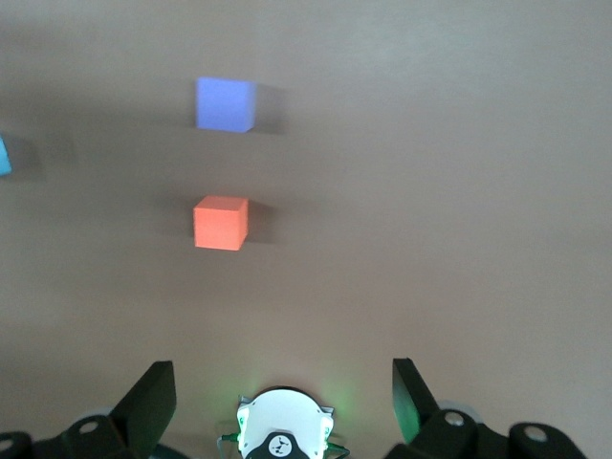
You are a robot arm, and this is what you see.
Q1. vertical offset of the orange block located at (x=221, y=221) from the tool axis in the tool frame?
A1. Up by 3.2 centimetres

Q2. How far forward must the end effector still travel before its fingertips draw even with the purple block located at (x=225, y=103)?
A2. 31.5 centimetres

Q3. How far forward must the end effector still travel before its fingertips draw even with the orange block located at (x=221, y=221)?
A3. 35.8 centimetres

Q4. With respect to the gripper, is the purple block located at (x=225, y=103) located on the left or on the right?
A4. Left

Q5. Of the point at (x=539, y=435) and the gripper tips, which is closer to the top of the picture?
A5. The gripper tips

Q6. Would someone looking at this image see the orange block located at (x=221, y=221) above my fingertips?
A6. Yes

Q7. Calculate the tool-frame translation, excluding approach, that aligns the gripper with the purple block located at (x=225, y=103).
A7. Left by 8.9 centimetres / up by 18.1 centimetres

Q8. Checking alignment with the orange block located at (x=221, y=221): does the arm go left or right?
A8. Left

